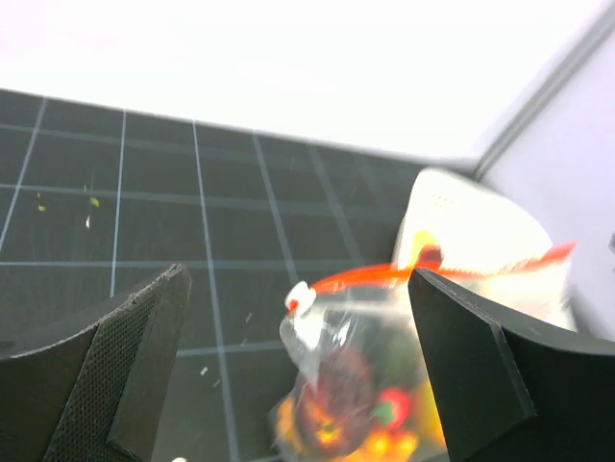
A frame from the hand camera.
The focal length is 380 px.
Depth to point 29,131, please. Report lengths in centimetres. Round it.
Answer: It's roughly 48 cm from the lens.
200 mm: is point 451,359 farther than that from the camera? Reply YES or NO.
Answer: NO.
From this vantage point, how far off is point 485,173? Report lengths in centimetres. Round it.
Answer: It's about 95 cm away.
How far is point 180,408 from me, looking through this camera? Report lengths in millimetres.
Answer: Point 180,408 sits about 334 mm away.
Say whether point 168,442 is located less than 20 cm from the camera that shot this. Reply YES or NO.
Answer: NO.
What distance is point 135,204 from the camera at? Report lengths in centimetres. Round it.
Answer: Its depth is about 47 cm.
